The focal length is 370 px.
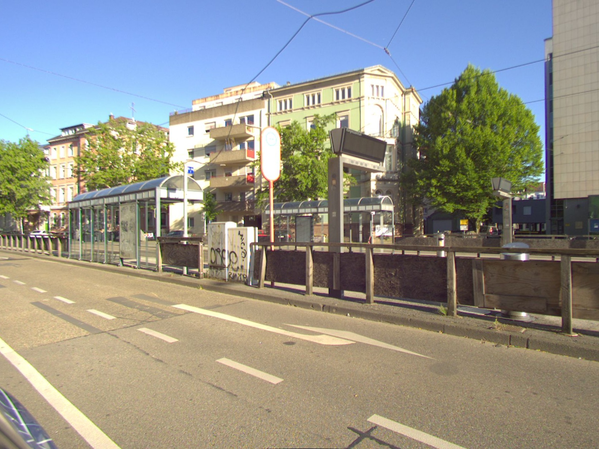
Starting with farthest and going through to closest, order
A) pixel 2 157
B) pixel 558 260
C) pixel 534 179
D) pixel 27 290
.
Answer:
pixel 2 157, pixel 534 179, pixel 27 290, pixel 558 260

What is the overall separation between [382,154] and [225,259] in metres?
4.42

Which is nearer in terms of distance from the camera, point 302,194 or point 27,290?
point 27,290

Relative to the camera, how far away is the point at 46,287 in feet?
32.2

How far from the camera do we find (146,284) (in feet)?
32.3

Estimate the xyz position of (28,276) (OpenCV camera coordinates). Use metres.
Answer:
(-8.77, 1.64, 12.37)

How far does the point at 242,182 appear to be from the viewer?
40.6 meters

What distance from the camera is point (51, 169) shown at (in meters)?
62.0

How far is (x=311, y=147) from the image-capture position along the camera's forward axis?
1271 inches

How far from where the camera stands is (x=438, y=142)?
29.7m

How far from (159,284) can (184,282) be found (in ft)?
3.14

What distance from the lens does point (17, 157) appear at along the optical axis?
55539 millimetres

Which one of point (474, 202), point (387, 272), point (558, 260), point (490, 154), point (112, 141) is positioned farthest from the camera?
point (112, 141)

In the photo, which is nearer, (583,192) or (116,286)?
(116,286)

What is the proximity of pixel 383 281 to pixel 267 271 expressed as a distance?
9.85 feet

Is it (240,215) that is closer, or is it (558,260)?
(558,260)

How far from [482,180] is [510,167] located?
12.2 feet

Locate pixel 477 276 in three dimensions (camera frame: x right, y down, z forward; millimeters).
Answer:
(2551, 725, 5280)

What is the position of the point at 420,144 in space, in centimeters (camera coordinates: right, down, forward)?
(1172, -756, 3581)

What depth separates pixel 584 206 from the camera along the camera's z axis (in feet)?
105

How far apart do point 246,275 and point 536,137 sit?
3074 cm

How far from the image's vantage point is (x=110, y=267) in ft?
43.8

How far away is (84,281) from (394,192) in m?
28.6
